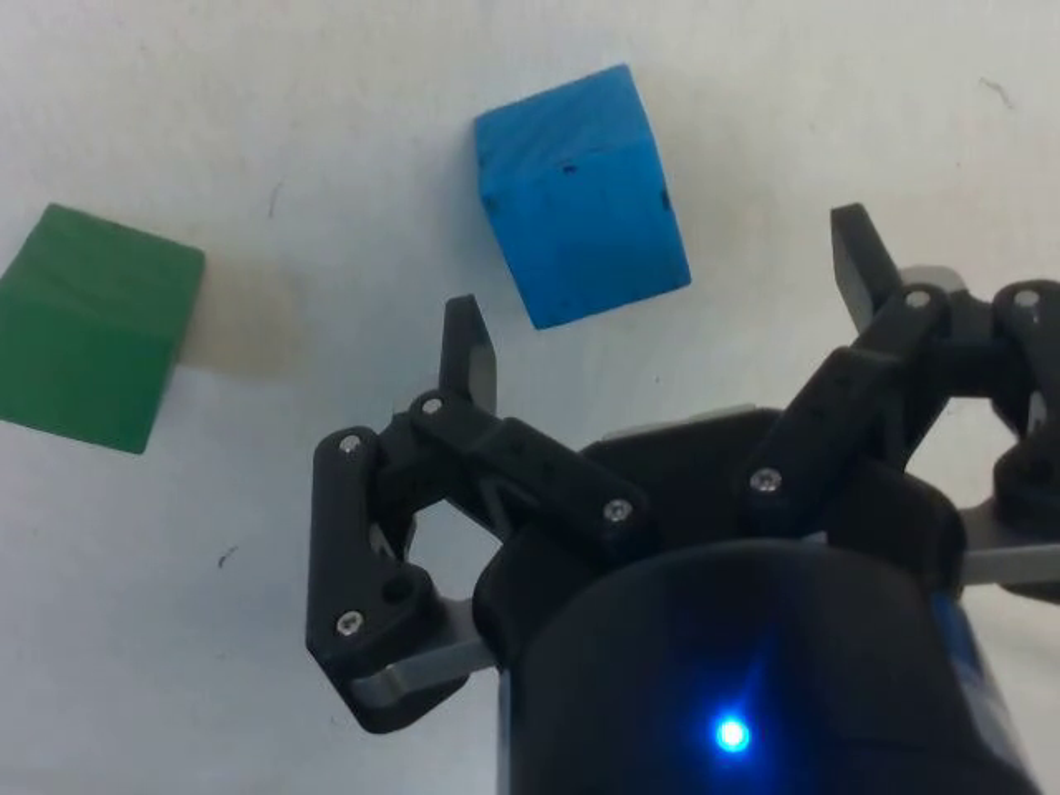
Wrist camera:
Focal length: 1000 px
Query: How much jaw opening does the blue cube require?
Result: Approximately 4.9 centimetres
